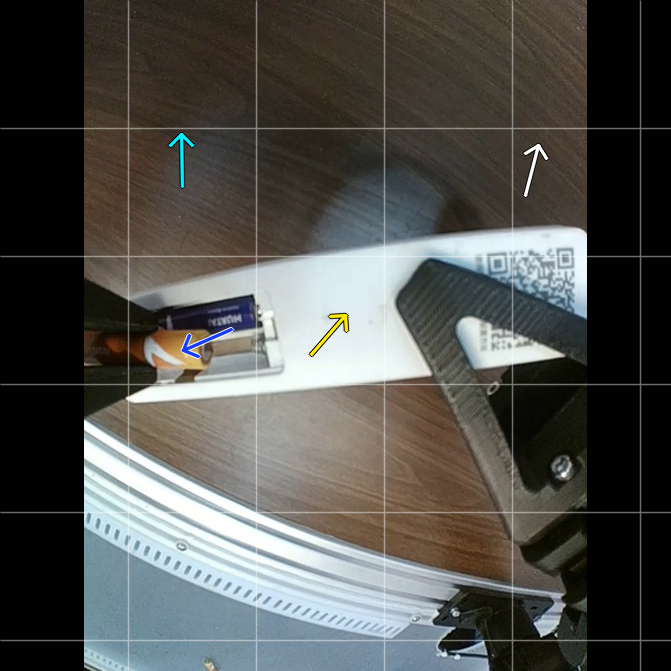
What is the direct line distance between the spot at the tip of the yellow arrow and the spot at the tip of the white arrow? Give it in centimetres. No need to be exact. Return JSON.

{"value_cm": 26}

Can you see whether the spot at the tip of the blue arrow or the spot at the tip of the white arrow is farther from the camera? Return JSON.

{"value": "spot at the tip of the white arrow"}

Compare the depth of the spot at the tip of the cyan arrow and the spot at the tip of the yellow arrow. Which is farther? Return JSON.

{"value": "spot at the tip of the cyan arrow"}

